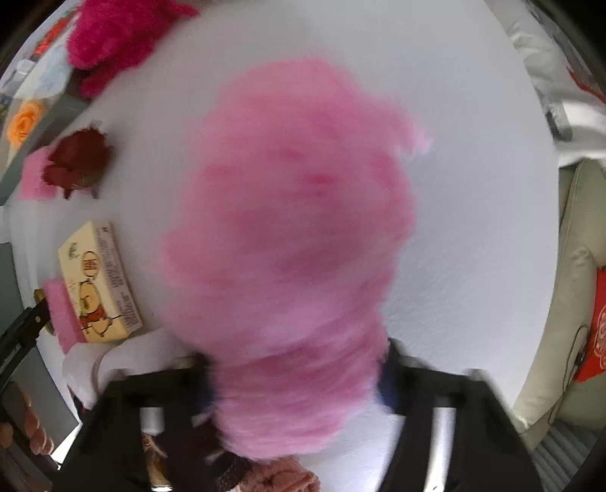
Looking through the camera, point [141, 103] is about 3.9 inches away.
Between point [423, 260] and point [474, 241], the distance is 1.5 inches.
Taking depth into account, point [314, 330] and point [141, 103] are 6.6 inches apart.
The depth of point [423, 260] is 4.4 inches.
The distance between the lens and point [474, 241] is 4.2 inches.
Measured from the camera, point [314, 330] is 3.6 inches away.
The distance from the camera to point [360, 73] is 3.7 inches.
